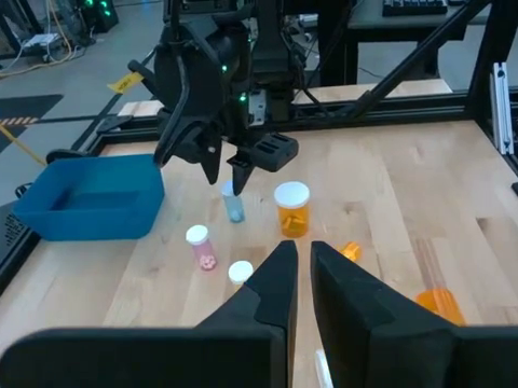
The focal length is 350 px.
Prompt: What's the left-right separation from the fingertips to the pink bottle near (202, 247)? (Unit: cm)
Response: left by 9.5

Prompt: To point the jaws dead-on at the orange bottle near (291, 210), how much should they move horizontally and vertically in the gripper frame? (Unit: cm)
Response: right by 1.3, then down by 11.1

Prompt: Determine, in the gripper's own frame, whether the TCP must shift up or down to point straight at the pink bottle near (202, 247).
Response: down

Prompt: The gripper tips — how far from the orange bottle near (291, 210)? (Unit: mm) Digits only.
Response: 330

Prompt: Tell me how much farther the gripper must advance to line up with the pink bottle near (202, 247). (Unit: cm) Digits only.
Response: 27.6

